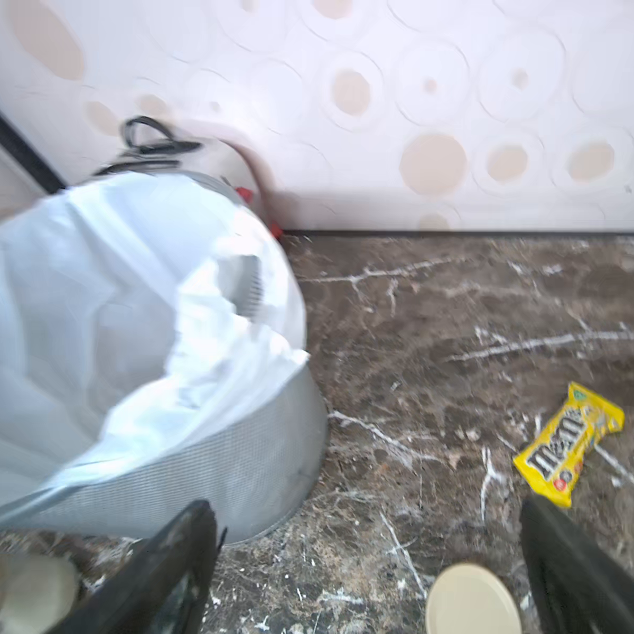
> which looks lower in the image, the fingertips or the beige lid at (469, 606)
The beige lid at (469, 606).
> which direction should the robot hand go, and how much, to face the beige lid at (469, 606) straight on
Right 90 millimeters; down 270 millimeters.
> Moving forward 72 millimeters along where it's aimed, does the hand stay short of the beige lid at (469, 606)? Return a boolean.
True
